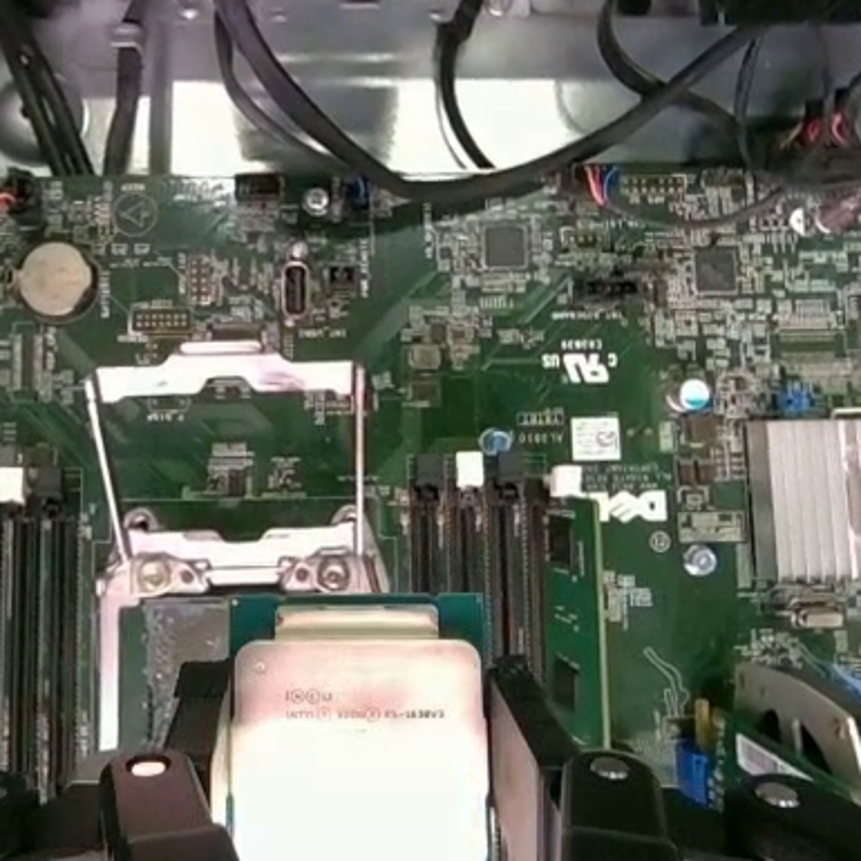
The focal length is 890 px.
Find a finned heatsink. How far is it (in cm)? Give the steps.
Position in the image: (824, 499)
Endpoints: (842, 420), (848, 579)
Span in pixels = sqrt((848 - 842)**2 + (579 - 420)**2) = 159 px
Real span ~ 4.0 cm
Distance = focal length * real span / span in pixels = 890 * 4.0 / 159 = 22.4 cm
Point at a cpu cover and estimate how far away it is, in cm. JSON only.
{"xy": [222, 374], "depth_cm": 23.8}
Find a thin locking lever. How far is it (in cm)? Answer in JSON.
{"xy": [108, 479], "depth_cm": 22.9}
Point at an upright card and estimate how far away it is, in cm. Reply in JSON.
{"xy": [573, 602], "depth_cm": 21.1}
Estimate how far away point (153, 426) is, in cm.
23.9
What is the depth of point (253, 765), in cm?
14.7
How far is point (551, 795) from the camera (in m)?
0.108
